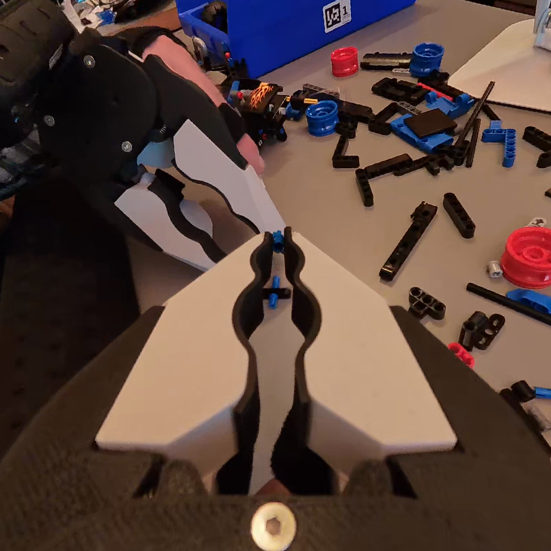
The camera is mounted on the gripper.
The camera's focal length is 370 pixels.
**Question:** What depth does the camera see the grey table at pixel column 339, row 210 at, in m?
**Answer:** around 0.288 m

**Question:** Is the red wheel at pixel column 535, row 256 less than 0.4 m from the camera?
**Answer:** yes

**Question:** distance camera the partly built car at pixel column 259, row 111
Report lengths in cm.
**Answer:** around 31.6 cm

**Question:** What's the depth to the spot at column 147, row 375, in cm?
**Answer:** around 7.6 cm

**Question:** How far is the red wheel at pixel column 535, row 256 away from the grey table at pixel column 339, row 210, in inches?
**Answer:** around 5.2 in

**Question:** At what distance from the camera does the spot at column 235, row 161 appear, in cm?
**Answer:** around 20.8 cm

